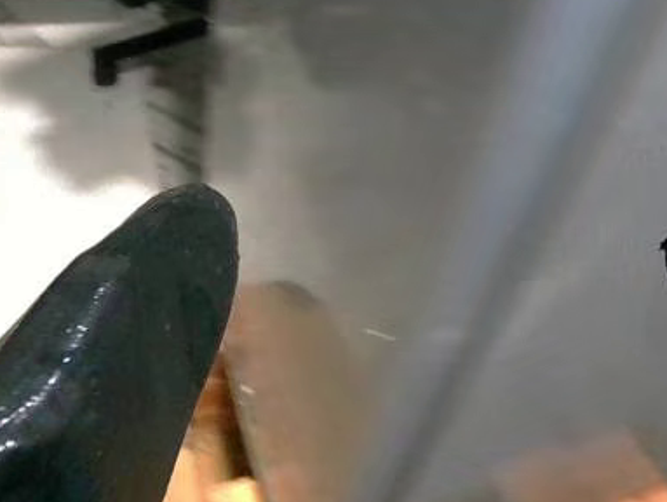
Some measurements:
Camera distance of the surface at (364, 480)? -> 41.3 cm.
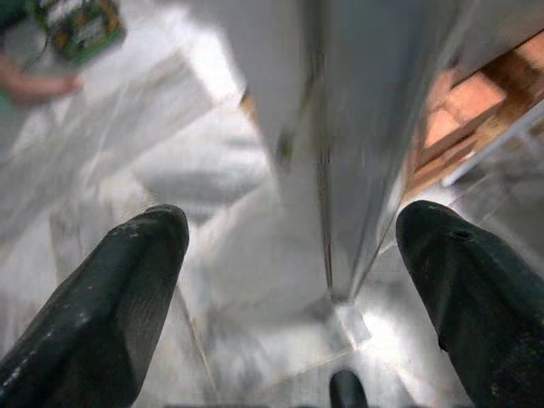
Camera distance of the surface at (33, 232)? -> 94.0 cm.
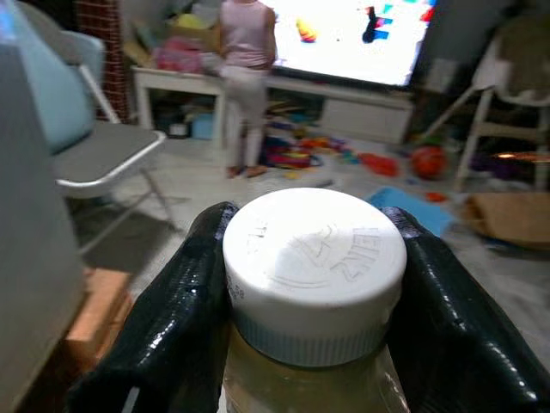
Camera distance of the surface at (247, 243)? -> 6.9 cm.
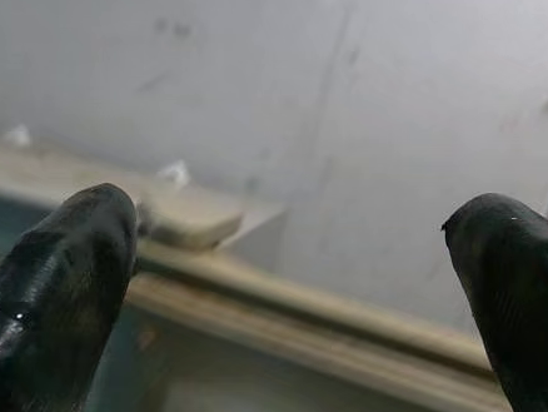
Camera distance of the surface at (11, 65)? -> 74.2 cm.
